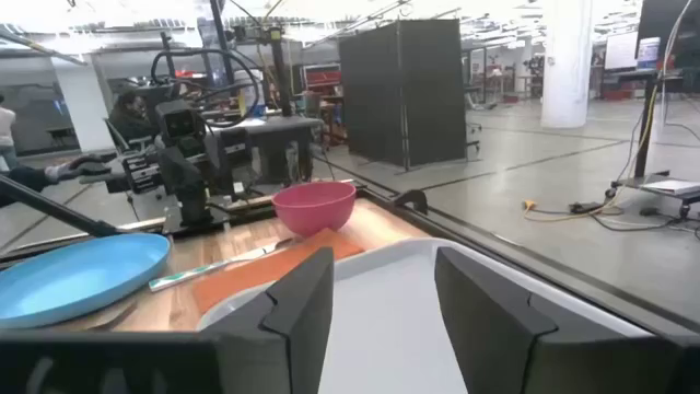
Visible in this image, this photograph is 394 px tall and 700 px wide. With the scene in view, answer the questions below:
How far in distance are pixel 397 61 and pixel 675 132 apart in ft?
10.20

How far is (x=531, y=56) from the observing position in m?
5.44

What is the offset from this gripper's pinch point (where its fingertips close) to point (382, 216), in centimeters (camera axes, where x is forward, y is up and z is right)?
(59.1, -1.2, 5.1)

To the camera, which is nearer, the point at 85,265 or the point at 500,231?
the point at 85,265

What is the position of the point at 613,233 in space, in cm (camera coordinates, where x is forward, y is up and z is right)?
(247.8, -23.2, 184.6)

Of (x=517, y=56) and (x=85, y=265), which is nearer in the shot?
(x=85, y=265)

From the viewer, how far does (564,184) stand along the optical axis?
3.45 m

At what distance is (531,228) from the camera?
2.71 m

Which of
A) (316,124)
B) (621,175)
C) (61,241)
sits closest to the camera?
(61,241)

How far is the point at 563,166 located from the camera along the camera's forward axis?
3.96 m

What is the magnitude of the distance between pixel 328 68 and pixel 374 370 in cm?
515.9

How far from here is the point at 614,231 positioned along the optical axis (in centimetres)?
251.0

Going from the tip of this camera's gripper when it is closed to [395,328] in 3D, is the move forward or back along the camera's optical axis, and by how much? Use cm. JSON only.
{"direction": "forward", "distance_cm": 26.8}

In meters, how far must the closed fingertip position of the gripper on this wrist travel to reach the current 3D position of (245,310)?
0.05

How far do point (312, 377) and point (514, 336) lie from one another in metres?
0.04

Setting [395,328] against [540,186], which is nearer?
[395,328]

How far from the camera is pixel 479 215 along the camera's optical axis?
119.06 inches

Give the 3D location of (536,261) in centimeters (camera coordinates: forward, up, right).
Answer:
(225.1, -38.4, 118.2)

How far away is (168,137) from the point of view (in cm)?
53.8

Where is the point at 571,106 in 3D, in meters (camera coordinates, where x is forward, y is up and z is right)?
(4.822, 1.285, 3.018)

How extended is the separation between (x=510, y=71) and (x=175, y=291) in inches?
240.11

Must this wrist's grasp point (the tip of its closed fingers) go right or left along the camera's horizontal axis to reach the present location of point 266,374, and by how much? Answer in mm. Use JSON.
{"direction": "left", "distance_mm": 22}

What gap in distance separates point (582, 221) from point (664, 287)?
0.92 metres

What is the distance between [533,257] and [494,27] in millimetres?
4315

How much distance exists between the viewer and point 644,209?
109.15 inches

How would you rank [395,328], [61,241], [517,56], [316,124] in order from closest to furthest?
1. [395,328]
2. [61,241]
3. [316,124]
4. [517,56]

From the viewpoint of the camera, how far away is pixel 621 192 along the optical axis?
313.4cm
